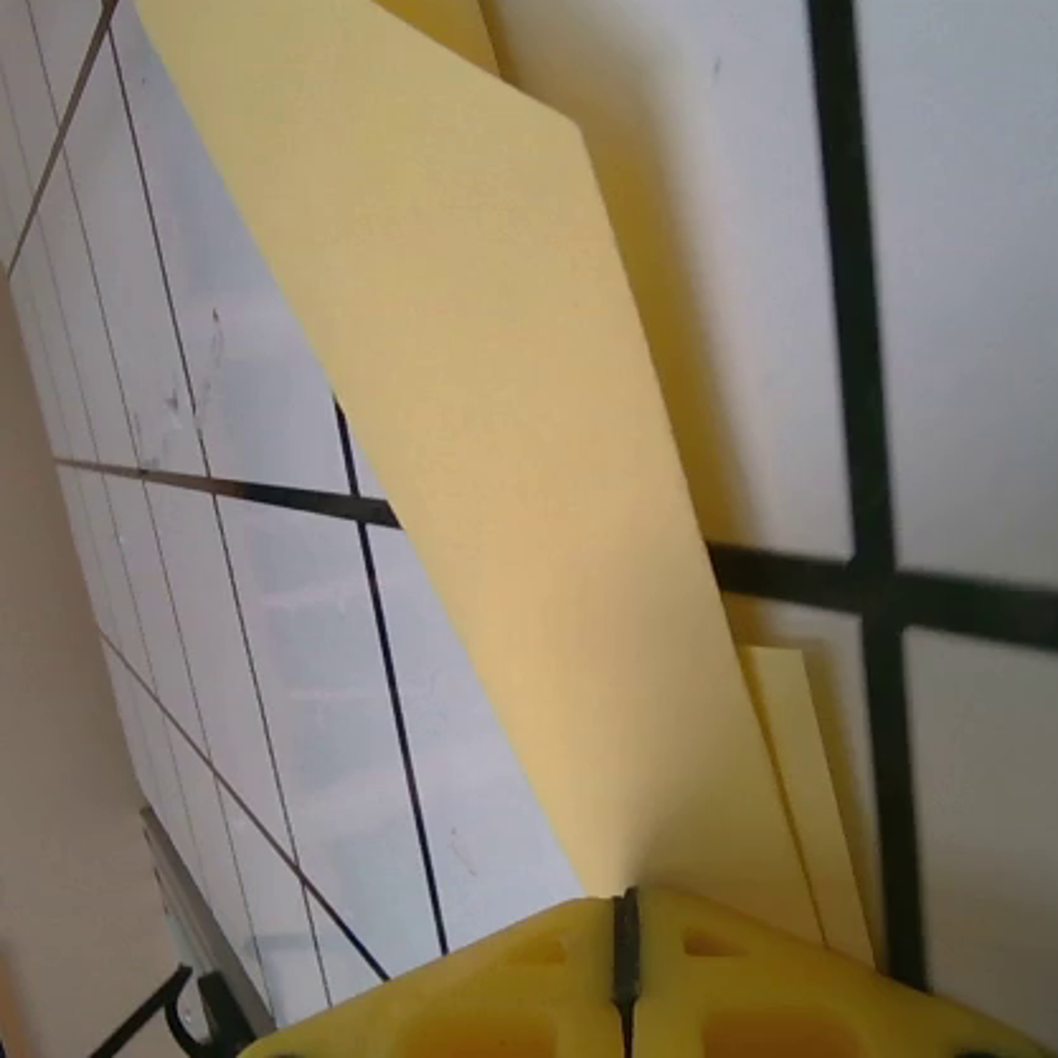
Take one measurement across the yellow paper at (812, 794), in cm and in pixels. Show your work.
Physical size: about 2.5 cm
Opposite edges: (769, 648), (861, 959)
Size in pixels = sqrt((861 - 769)^2 + (959 - 648)^2) = 324 px
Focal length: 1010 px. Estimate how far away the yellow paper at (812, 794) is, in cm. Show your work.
Distance = focal length * physical size / size in pixels = 1010 * 2.5 / 324 = 7.8 cm
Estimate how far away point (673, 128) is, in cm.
7.2
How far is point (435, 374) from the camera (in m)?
0.101
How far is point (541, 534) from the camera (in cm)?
9.4
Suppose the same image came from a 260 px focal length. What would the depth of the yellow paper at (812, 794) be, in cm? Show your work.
Distance = focal length * physical size / size in pixels = 260 * 2.5 / 324 = 2.0 cm
